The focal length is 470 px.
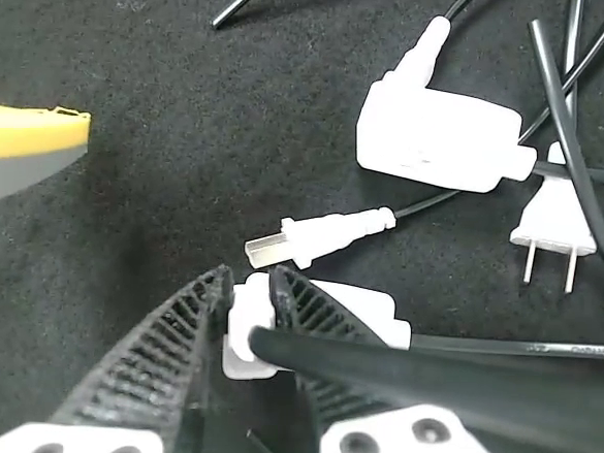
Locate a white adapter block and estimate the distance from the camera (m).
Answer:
(439, 139), 0.148 m

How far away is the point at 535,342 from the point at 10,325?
193mm

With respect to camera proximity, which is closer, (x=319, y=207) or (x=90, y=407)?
(x=90, y=407)

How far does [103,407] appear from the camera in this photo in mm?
83

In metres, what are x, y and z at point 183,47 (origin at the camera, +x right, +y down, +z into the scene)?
(-0.050, -0.076, 0.198)

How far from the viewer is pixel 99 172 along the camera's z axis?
191 millimetres

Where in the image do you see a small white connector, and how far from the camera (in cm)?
(320, 237), 15.8 cm

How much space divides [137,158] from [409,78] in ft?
0.362

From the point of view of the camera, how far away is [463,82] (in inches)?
7.02

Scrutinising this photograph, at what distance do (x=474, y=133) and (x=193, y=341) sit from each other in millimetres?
105

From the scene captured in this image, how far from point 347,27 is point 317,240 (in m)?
0.092

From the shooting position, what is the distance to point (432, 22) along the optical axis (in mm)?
179

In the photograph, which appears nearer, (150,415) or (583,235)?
(150,415)

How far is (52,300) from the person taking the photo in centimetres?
18.3

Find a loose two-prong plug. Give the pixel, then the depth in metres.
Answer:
(554,227), 0.155 metres

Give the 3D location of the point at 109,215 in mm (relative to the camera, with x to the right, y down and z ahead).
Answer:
(-77, -5, 187)

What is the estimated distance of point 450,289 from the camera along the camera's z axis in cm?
16.4

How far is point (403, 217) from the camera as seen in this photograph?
17.1cm

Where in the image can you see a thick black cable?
(428, 356)

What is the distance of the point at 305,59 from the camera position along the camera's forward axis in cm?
18.9

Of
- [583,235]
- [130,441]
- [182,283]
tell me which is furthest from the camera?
[182,283]
